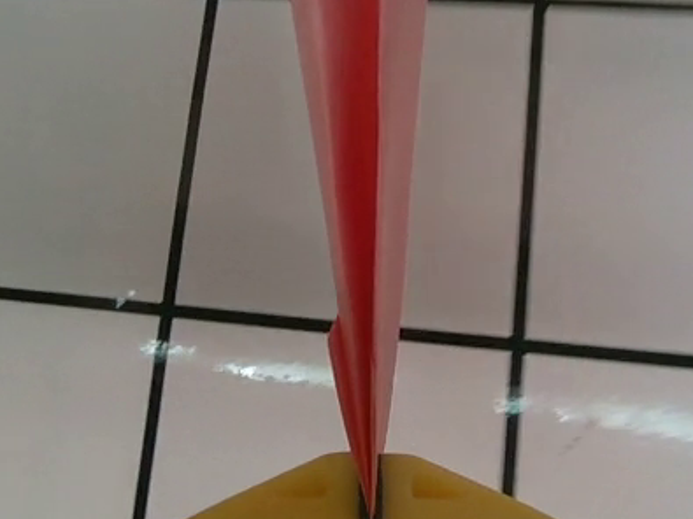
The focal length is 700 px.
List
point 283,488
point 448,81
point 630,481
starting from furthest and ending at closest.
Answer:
point 448,81 > point 630,481 > point 283,488

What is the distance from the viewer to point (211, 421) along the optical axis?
0.648 feet

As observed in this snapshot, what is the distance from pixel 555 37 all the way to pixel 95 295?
155mm

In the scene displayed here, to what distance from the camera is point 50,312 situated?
0.685 feet

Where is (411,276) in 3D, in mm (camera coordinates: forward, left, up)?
(195, -18, -5)

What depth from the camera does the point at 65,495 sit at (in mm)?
201

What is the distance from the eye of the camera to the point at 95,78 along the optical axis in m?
0.217

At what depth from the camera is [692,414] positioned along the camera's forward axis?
0.180m

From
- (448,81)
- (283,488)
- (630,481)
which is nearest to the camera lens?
(283,488)

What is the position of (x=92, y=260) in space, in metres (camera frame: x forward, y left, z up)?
(0.209, 0.076, 0.000)

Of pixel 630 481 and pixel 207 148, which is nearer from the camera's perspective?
pixel 630 481

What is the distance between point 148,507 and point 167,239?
7.6 centimetres

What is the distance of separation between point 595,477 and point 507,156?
0.089 metres

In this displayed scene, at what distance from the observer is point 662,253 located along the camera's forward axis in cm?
18.6

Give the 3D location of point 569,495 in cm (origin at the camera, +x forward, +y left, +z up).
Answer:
(18.1, -5.8, -6.2)

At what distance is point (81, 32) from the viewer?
220 mm

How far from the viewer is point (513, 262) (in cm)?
19.1

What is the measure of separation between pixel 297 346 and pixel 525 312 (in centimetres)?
6.4

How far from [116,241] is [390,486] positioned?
152 mm

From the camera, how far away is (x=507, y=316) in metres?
0.190

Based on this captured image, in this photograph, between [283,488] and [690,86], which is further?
[690,86]

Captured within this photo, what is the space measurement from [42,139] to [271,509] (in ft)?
0.583
